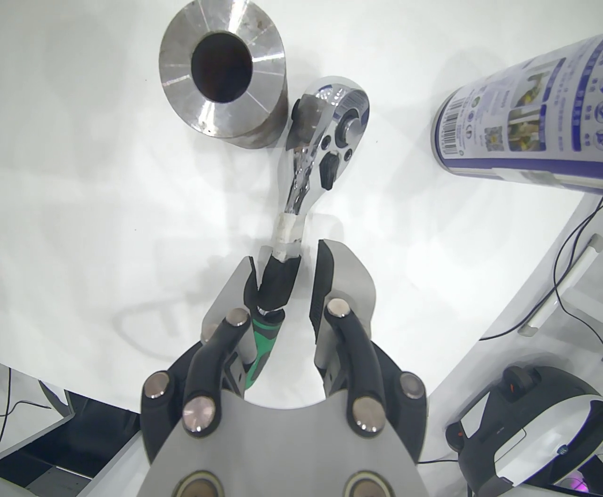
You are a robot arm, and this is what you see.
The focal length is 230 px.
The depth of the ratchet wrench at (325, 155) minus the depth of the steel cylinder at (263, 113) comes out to 26 mm.
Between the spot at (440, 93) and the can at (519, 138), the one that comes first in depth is the can at (519, 138).
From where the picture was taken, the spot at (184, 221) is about 133 mm away.
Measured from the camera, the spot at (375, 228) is 133 mm away.
